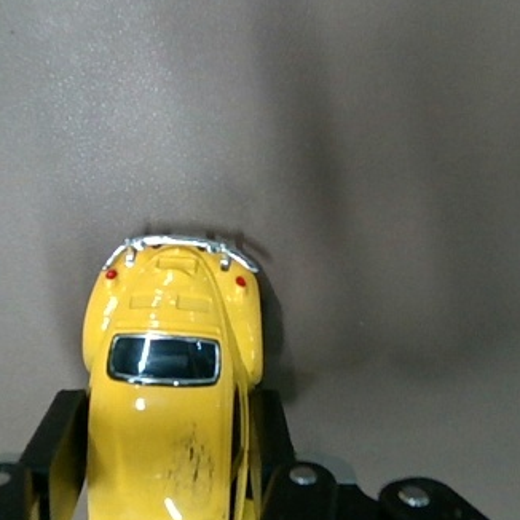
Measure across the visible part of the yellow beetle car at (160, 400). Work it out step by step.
Actual span ≈ 3.7 cm
Endpoints: (90, 400), (248, 400)
Span in the image = 248 - 90 = 158 px
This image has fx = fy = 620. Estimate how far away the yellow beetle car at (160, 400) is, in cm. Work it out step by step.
Distance from the camera = focal length × actual span / span in the image = 620 × 3.7 / 158 = 14.5 cm
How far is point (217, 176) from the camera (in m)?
0.156
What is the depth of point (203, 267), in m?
0.151
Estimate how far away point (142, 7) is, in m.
0.150
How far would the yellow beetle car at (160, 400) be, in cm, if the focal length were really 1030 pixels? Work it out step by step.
Distance from the camera = focal length × actual span / span in the image = 1030 × 3.7 / 158 = 24.1 cm
